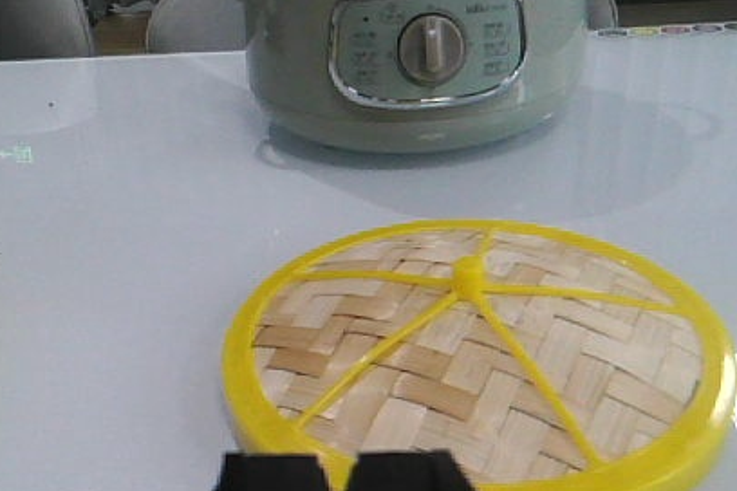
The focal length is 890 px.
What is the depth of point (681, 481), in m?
0.316
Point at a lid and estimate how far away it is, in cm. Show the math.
Position in the image: (537, 352)
Edge pixels: (247, 303), (721, 438)
Apparent size = sqrt((721 - 247)^2 + (438 - 303)^2) = 493 px
True size ≈ 21.1 cm
Distance from the camera = focal length * true size / apparent size = 890 * 21.1 / 493 = 38.1 cm
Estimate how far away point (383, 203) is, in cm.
55.3
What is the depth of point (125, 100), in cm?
75.5
